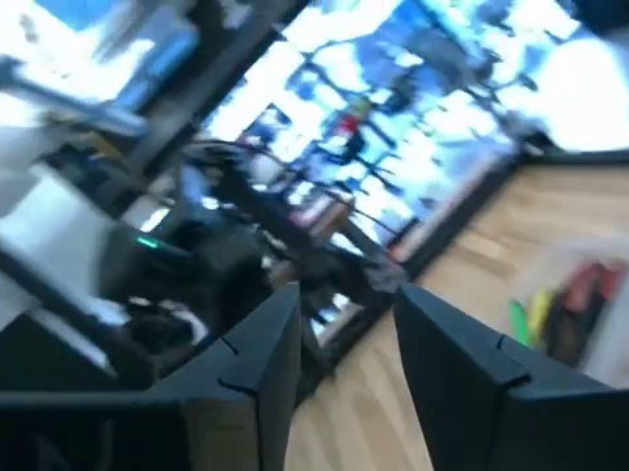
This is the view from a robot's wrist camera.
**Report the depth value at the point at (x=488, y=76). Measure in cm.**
398.2

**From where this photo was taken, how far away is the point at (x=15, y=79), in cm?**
281.3

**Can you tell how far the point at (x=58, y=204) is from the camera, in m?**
3.389

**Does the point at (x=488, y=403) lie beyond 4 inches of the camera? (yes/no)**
no

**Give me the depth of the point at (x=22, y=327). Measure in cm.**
273.2

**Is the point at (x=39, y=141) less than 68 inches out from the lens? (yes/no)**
no

